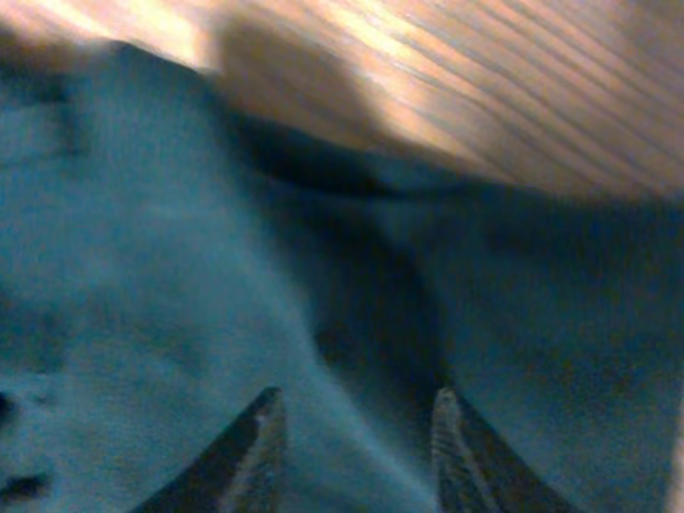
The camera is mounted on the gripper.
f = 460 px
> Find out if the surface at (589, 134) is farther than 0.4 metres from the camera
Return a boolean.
False
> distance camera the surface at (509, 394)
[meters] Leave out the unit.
0.163
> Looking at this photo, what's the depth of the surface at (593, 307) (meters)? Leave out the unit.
0.156
